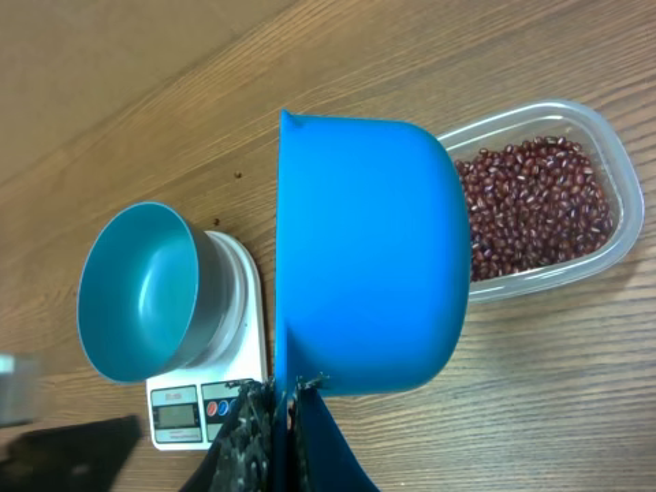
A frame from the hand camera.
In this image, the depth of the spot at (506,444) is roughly 12.7 in.
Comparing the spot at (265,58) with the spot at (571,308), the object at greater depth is the spot at (265,58).
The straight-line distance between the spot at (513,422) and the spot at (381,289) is 11.2 in.
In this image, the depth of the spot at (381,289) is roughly 3.6 in.
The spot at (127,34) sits 20.6 in from the camera.
